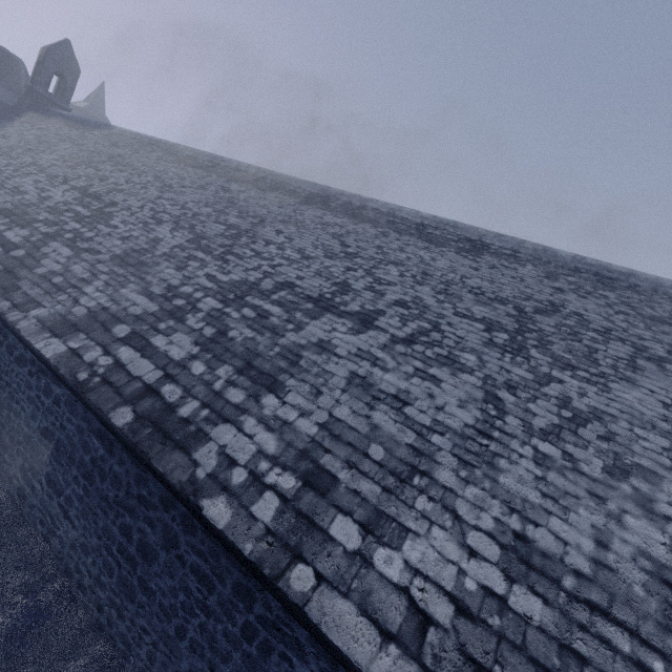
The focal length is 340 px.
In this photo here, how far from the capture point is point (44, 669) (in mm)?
3797

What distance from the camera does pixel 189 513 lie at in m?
4.08

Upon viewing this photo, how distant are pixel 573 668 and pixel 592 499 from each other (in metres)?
1.69

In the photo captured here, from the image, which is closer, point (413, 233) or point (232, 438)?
point (232, 438)

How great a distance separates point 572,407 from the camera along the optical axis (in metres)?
4.86

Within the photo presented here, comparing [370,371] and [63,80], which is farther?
[63,80]

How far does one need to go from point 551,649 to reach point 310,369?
4.00 metres

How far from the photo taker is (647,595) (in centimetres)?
327

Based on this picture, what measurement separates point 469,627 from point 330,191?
1115 cm

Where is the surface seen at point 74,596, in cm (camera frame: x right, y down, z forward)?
(-375, 373, 481)

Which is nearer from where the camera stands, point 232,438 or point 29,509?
point 232,438

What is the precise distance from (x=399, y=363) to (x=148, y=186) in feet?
36.1

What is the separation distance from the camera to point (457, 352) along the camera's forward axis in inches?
225

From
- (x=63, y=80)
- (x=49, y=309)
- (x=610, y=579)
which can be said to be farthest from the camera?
(x=63, y=80)

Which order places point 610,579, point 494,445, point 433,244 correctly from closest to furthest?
point 610,579 < point 494,445 < point 433,244

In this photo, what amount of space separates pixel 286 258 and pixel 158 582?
6351 millimetres

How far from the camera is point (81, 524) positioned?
491 cm

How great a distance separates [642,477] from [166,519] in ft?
19.4

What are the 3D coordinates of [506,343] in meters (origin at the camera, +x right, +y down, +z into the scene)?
(3.00, 0.14, 5.90)

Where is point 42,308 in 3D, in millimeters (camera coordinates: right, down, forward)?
(-5544, -526, 6348)

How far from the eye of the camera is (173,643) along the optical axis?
13.0 feet

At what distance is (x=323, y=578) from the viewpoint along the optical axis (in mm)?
3332

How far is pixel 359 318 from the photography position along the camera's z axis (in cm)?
635
